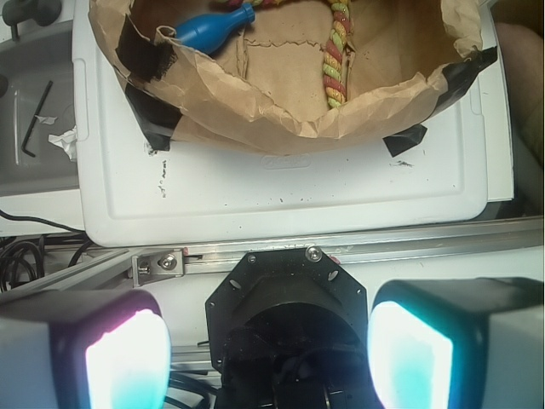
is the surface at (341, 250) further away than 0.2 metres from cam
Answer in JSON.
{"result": true}
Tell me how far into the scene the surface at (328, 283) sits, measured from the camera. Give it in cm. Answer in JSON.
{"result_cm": 29}
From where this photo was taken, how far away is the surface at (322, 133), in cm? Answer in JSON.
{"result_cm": 16}
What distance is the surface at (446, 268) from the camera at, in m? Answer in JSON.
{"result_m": 0.29}
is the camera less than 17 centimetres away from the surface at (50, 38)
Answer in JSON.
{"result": false}
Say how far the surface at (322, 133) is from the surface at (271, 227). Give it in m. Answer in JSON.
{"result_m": 0.15}
